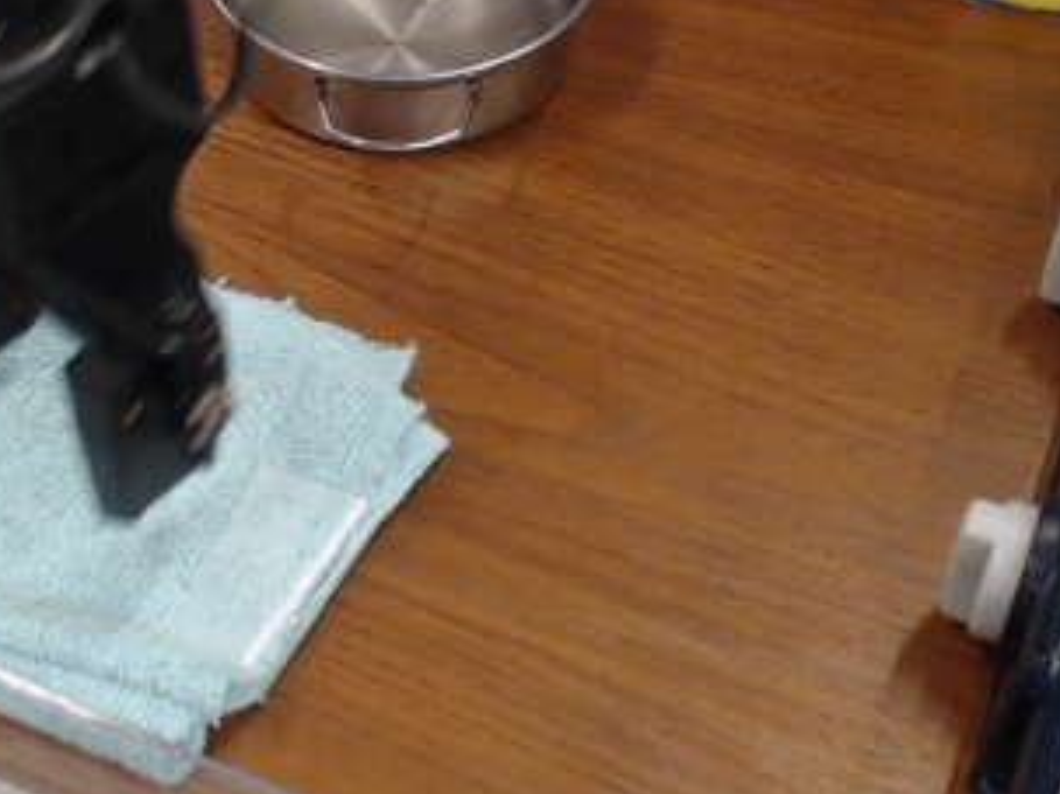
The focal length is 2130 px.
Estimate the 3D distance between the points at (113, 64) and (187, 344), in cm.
5.0
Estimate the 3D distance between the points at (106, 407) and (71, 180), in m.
0.040
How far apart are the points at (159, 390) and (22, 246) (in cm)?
3.5
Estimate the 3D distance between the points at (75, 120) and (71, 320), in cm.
4.3
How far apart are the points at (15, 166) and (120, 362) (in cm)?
3.9
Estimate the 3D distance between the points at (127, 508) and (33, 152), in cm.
7.9
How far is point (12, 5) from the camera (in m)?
0.337
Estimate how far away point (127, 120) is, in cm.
37.5
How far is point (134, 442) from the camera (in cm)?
38.4
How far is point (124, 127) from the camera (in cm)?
37.5
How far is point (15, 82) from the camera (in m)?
0.350
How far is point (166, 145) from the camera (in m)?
0.386
